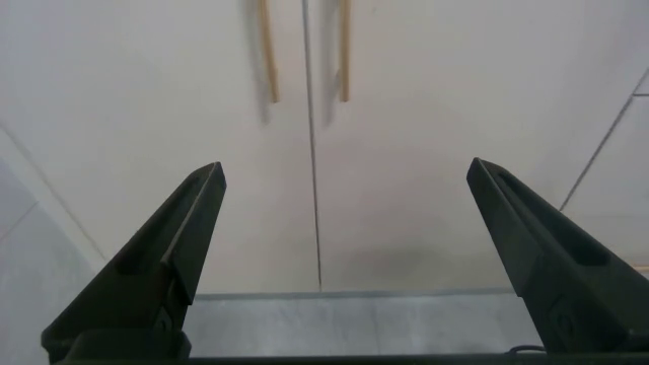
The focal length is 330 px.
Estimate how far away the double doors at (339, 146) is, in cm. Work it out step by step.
True size ~ 78.3 cm
Edges: (22, 146), (596, 146)
Apparent size = 596 - 22 = 574 px
Distance = focal length * true size / apparent size = 330 * 78.3 / 574 = 45.0 cm
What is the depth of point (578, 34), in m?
0.348
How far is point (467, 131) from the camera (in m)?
0.428
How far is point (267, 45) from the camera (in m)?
0.331
